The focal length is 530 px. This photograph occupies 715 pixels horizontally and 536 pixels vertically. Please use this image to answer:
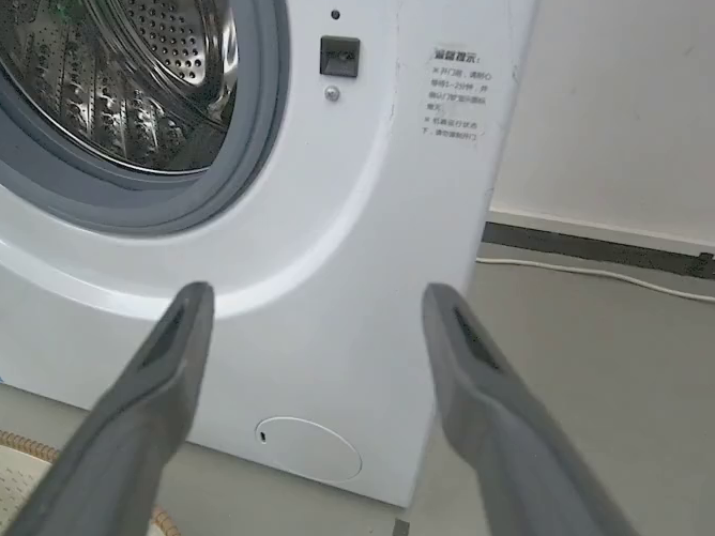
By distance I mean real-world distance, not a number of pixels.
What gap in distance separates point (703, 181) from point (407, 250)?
0.677 meters

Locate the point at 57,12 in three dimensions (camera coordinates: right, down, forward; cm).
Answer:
(-31.6, -27.1, 52.1)

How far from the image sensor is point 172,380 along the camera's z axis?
82 mm

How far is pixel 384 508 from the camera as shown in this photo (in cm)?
58.9

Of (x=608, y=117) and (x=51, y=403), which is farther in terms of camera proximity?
(x=608, y=117)

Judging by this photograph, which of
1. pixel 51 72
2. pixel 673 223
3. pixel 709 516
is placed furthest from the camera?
pixel 673 223

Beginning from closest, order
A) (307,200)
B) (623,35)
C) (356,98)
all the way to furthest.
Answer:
(356,98) → (307,200) → (623,35)

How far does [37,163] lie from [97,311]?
0.477ft

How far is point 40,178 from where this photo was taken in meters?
0.434

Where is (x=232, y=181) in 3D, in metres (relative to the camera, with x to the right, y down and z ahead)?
(-0.089, -0.062, 0.369)

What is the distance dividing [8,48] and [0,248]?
192 mm

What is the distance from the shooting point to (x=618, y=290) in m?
0.890

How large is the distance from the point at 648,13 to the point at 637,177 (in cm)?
23.5

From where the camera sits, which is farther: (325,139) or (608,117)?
(608,117)

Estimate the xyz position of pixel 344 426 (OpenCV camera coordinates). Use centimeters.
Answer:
(-1.3, 14.7, 49.1)

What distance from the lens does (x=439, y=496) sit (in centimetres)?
60.5

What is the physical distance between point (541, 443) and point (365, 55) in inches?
10.34

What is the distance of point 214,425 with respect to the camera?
55.0 cm

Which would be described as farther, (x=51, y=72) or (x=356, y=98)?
(x=51, y=72)

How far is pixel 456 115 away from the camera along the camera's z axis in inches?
11.18

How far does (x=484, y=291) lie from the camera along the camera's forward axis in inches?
34.63

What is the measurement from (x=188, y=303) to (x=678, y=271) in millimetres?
972

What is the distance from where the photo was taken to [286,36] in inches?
12.01
